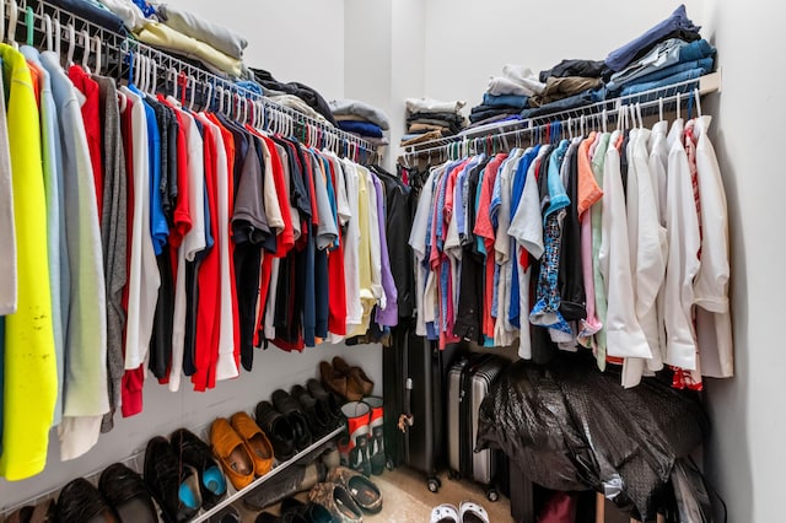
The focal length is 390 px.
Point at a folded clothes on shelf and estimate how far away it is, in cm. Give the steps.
Location: (188, 48)
Endpoints: (140, 28), (240, 70)
Apparent size = sqrt((240 - 140)**2 + (70 - 28)**2) = 108 px
Real size ~ 31.1 cm
Distance = focal length * real size / apparent size = 390 * 31.1 / 108 = 112.3 cm
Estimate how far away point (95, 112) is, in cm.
82.8
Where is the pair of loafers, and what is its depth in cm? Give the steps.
Location: (241, 448)
Endpoints: (225, 418), (253, 480)
Apparent size = sqrt((253 - 225)**2 + (480 - 418)**2) = 68 px
Real size ~ 24.6 cm
Distance = focal length * real size / apparent size = 390 * 24.6 / 68 = 141.1 cm
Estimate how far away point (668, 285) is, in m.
1.02
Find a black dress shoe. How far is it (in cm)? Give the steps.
Location: (202, 465)
Endpoints: (179, 429), (220, 500)
Apparent size = sqrt((220 - 179)**2 + (500 - 429)**2) = 82 px
Real size ~ 27.2 cm
Distance = focal length * real size / apparent size = 390 * 27.2 / 82 = 129.4 cm
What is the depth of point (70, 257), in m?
0.76
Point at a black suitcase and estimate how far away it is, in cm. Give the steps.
Location: (415, 402)
Endpoints: (410, 322), (429, 489)
Apparent size = sqrt((429 - 410)**2 + (489 - 322)**2) = 168 px
Real size ~ 70.9 cm
Distance = focal length * real size / apparent size = 390 * 70.9 / 168 = 164.6 cm
